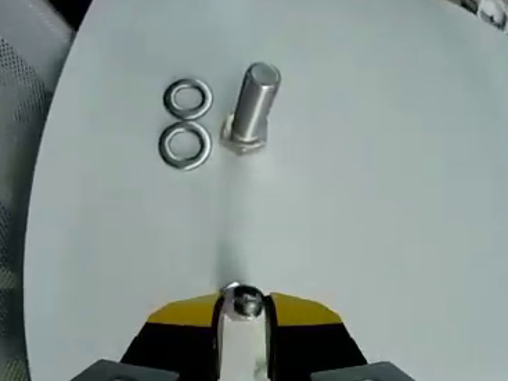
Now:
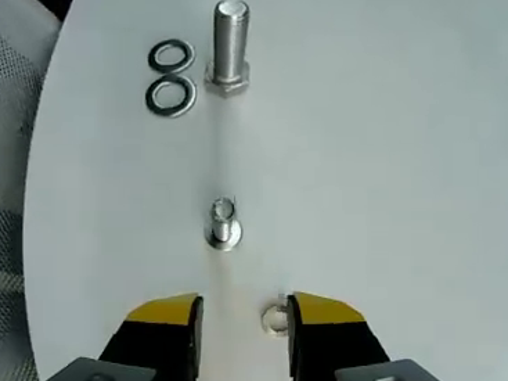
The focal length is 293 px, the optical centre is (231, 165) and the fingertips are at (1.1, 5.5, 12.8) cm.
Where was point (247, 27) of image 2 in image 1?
[275, 93]
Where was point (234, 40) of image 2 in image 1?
[260, 108]
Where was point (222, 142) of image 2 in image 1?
[234, 202]
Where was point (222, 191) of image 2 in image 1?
[232, 251]
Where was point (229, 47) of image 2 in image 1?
[253, 113]
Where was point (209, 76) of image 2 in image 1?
[226, 132]
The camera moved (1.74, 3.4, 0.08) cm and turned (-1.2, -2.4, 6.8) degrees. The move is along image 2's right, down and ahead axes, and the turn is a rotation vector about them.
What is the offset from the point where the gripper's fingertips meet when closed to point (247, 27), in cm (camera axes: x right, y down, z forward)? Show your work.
Match in image 1: (275, 93)
Lens distortion: too large to triangulate
Depth by eye: about 15.4 cm
Right of the camera: about 0.9 cm
Down from the camera: about -7.9 cm
Offset = (right, down, depth) - fingertips = (0.9, -7.9, 15.4) - (1.1, 5.5, 12.8) = (-0.2, -13.4, 2.6) cm
Would the fingertips close on that exact spot? no
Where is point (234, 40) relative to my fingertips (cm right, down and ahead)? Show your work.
Match in image 1: (260, 108)
Lens distortion: too large to triangulate
Depth by eye: about 15.8 cm
Right of the camera: about 0.2 cm
Down from the camera: about -7.2 cm
Offset = (right, down, depth) - fingertips = (0.2, -7.2, 15.8) - (1.1, 5.5, 12.8) = (-0.9, -12.7, 3.0) cm
Would the fingertips close on that exact spot? no
